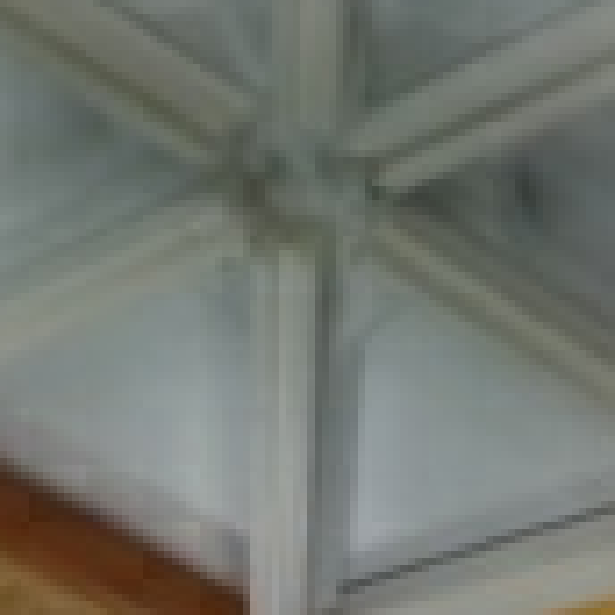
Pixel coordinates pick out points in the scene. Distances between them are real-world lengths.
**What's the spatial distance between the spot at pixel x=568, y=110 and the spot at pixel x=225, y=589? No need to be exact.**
My estimate is 10 centimeters.

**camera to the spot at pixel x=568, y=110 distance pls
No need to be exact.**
I'd estimate 12 centimeters.

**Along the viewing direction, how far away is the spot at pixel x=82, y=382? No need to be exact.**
Its depth is about 17 centimeters.

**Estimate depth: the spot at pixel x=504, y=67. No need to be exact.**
12 centimeters or so.

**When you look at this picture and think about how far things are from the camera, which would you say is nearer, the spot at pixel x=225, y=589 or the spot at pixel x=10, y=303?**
The spot at pixel x=10, y=303 is closer to the camera.

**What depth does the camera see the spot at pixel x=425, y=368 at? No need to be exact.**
Somewhere near 16 centimeters.

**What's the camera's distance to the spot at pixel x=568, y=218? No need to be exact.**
Depth: 15 centimeters.

